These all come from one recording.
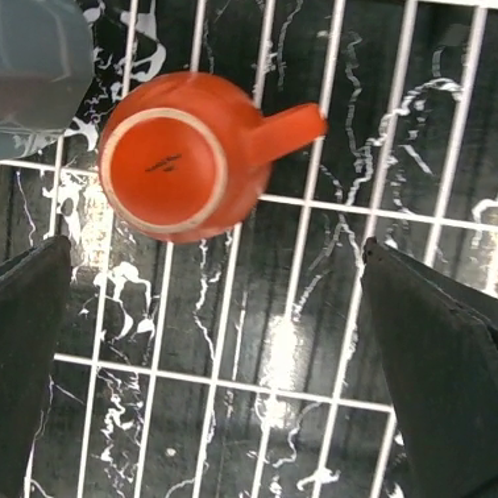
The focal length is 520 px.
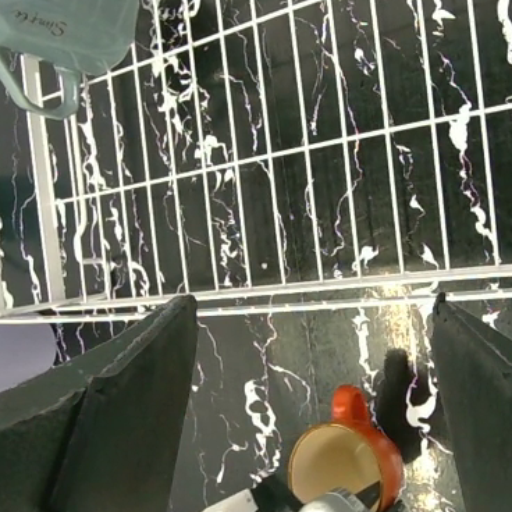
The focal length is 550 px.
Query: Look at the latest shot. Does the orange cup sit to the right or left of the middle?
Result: right
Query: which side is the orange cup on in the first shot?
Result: left
